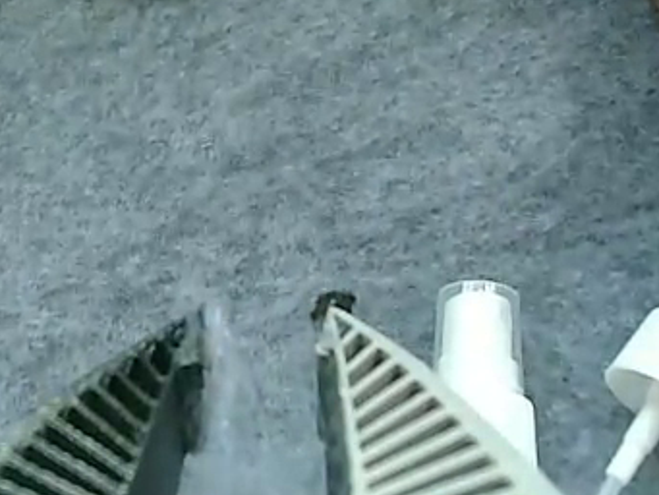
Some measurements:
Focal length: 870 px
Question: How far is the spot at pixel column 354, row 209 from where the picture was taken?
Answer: 22.4 centimetres

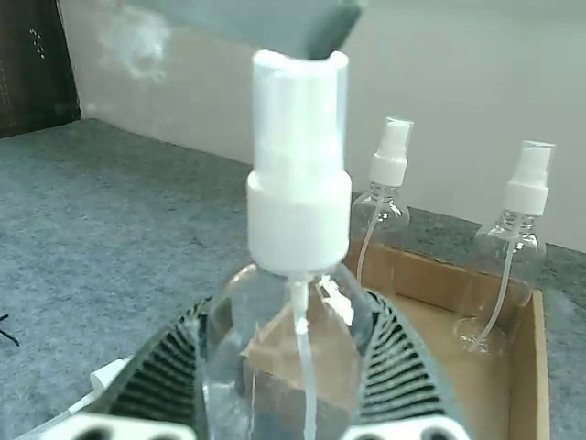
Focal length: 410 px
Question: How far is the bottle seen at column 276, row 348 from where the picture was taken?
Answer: 9.6 centimetres

